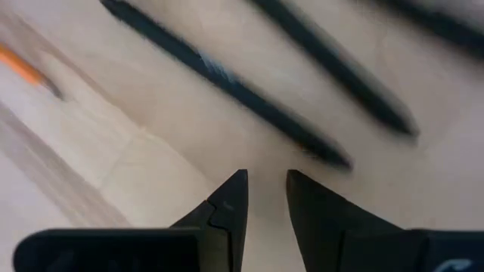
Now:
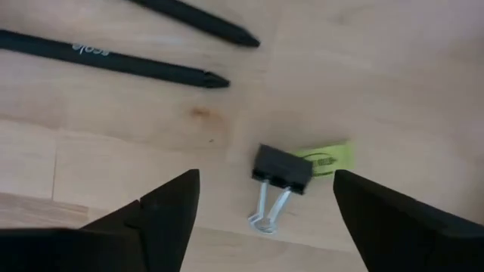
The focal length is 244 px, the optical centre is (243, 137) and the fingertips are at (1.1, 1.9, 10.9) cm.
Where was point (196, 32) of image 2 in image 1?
[338, 87]
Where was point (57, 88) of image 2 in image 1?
[163, 88]
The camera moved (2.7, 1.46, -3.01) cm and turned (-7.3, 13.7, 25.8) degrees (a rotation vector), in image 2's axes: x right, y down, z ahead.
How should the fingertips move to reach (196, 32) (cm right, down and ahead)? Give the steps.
Same point in image 1: (338, 87)
Lens distortion: small
Without the rotation = (338, 87) rotated by (7.3, -13.7, -25.8) degrees = (243, 34)
Disparity in x = 243 - 196 = 47 px
Pixels from centre = 243 - 243 = 0 px
Depth = (focal length * move right - pixels from centre * move ahead) / disparity = (244 * 2.7 - 0 * (-3.01)) / 47 = (658.8 - 0) / 47 = 658.8 / 47 = 14.0 cm
Right of the camera = (x - centre x) * depth / focal length = (196 - 243) * 14.0 / 244 = -2.7 cm
Down from the camera = (y - centre y) * depth / focal length = (32 - 137) * 14.0 / 244 = -6.0 cm
From the fingertips = (right, down, depth) - fingertips = (-2.7, -6.0, 14.0) - (1.1, 1.9, 10.9) = (-3.8, -7.9, 3.1) cm
Between the fingers? no
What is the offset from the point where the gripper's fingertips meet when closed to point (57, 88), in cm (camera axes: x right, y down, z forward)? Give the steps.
Same point in image 1: (163, 88)
Lens distortion: small
Without the rotation = (163, 88) rotated by (7.3, -13.7, -25.8) degrees = (66, 108)
Disparity in y = 108 - 88 = 20 px
Pixels from centre = 108 - 137 = -29 px
Depth = (focal length * move down - pixels from centre * move ahead) / disparity = (244 * 1.46 - (-29) * (-3.01)) / 20 = (356.24 - 87.29) / 20 = 268.95 / 20 = 13.4 cm
Right of the camera: about -10.4 cm
Down from the camera: about -2.7 cm
From the fingertips = (right, down, depth) - fingertips = (-10.4, -2.7, 13.4) - (1.1, 1.9, 10.9) = (-11.5, -4.6, 2.5) cm
Between the fingers? no
